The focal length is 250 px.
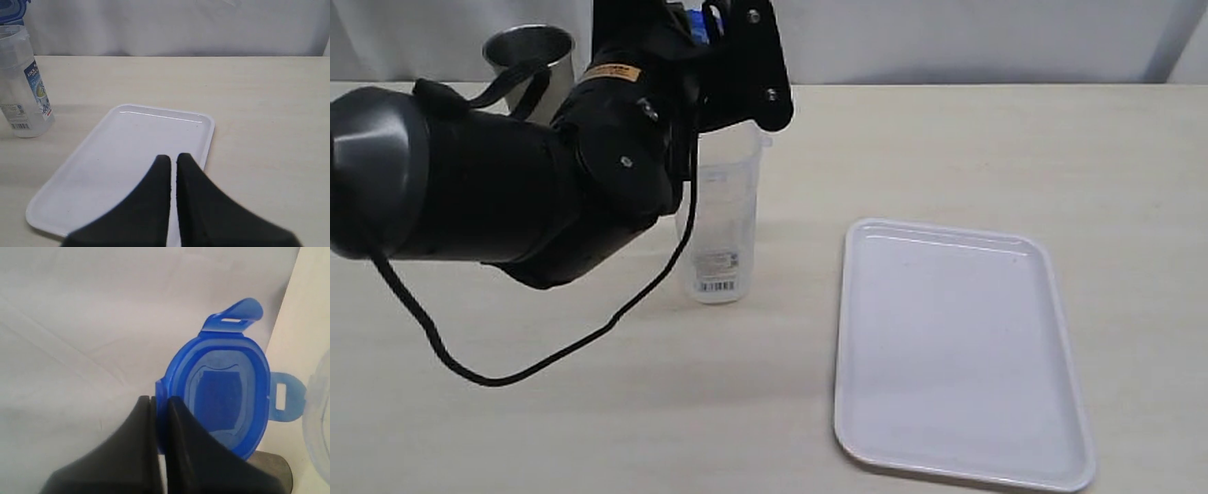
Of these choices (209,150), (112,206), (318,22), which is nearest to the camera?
(112,206)

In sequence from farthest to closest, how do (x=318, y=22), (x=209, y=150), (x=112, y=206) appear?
(x=318, y=22) > (x=209, y=150) > (x=112, y=206)

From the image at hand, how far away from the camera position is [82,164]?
0.39 metres

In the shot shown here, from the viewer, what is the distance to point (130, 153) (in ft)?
1.31

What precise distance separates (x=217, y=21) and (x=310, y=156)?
1.325ft

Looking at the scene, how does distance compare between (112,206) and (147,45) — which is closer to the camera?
(112,206)

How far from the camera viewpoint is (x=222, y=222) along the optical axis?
61 mm

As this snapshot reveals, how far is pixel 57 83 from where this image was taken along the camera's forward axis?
606 millimetres

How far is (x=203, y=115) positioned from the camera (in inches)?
17.81

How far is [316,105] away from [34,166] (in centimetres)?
50.1

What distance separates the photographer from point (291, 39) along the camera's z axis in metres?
0.64

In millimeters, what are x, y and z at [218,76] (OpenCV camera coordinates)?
(125, -93, 597)

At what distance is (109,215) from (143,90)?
0.50 m

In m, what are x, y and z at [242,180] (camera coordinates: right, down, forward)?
(0.105, 0.088, 0.347)

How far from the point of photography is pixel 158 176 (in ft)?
0.30

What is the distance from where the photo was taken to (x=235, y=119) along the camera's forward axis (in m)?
0.46

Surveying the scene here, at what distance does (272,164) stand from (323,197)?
0.238 ft

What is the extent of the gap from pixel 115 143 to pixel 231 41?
0.43 metres

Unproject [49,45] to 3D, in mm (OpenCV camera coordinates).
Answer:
(-332, -205, 739)

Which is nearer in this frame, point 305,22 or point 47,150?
point 47,150

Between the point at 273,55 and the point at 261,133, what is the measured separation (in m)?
0.34

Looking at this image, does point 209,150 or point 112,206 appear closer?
point 112,206

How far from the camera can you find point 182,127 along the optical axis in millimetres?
445
